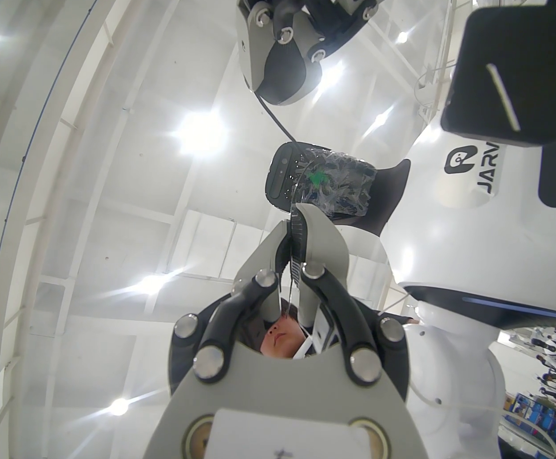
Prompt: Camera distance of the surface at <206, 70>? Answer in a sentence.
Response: I'd estimate 3.55 metres.

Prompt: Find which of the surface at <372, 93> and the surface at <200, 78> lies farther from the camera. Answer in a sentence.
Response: The surface at <372, 93> sits farther back.

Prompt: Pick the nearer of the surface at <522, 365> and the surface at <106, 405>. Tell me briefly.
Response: the surface at <522, 365>

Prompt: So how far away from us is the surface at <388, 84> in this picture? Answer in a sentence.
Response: I'd estimate 4.50 metres.

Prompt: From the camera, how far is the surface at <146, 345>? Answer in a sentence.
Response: Its depth is about 4.23 metres.

